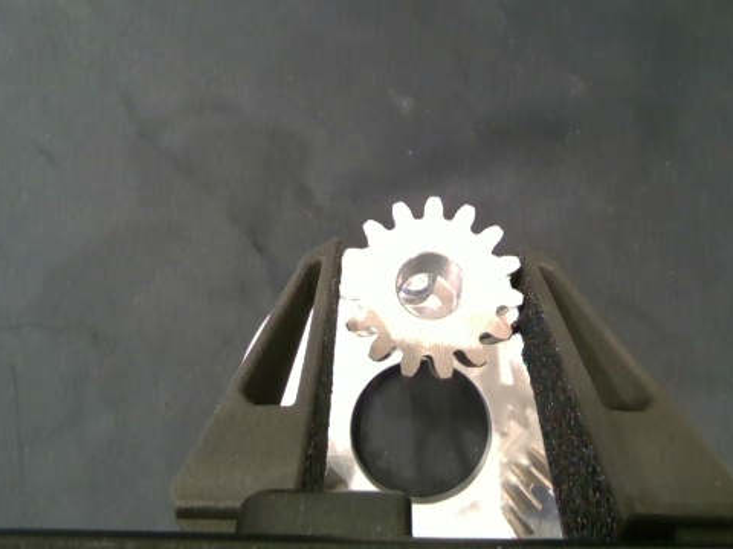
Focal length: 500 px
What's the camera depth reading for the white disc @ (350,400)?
0.181 m.
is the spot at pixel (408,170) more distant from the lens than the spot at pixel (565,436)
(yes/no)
Yes.
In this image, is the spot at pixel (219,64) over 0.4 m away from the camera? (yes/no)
No.
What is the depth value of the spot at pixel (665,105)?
0.194 m.
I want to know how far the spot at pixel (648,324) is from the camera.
0.185 m.
